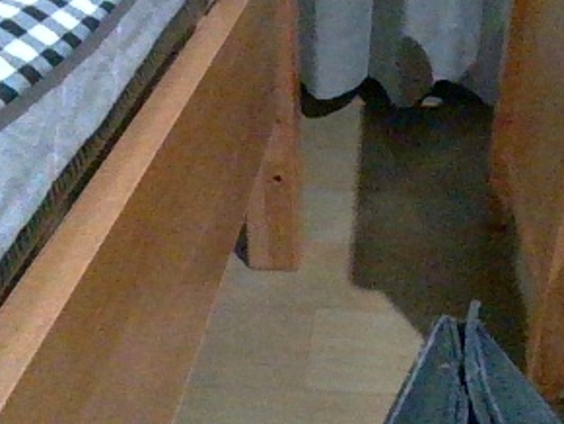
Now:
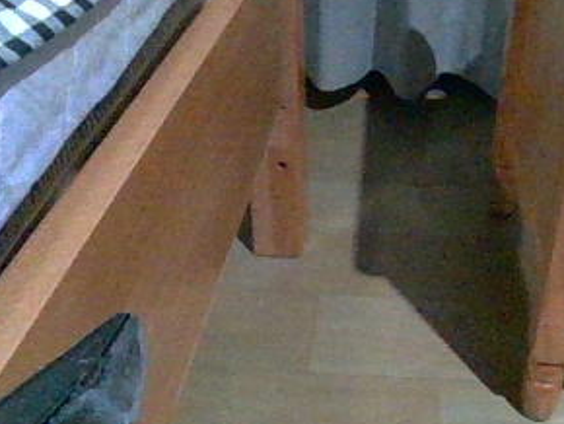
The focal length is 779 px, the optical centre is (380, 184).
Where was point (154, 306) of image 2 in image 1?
[145, 342]
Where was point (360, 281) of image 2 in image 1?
[357, 295]
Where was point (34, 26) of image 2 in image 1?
[20, 68]
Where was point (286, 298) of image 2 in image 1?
[282, 312]
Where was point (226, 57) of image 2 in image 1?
[219, 80]
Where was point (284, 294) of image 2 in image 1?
[280, 308]
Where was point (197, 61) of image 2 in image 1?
[189, 88]
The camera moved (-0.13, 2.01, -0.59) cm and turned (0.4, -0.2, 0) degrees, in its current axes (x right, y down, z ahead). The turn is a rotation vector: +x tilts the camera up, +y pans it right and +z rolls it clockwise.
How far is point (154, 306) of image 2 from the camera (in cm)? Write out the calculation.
Match in image 1: (145, 342)
Lens distortion: small
Without the rotation = (145, 342) rotated by (-0.4, 0.2, 0) degrees = (148, 348)
Parallax in y = 348 - 306 = 42 px
Pixels from centre = 348 - 184 = 164 px
Depth = (focal length × move down - pixels from centre × move ahead) / parallax = (779 × 2.01 - 164 × (-0.59)) / 42 = (1565.79 - (-96.76)) / 42 = 1662.55 / 42 = 39.6 cm
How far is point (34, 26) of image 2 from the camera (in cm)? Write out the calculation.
Match in image 1: (20, 68)
Lens distortion: small
Without the rotation = (20, 68) rotated by (-0.4, 0.2, 0) degrees = (24, 74)
Parallax in y = 74 - 26 = 48 px
Pixels from centre = 74 - 184 = -110 px
Depth = (focal length × move down - pixels from centre × move ahead) / parallax = (779 × 2.01 - (-110) × (-0.59)) / 48 = (1565.79 - 64.9) / 48 = 1500.89 / 48 = 31.3 cm
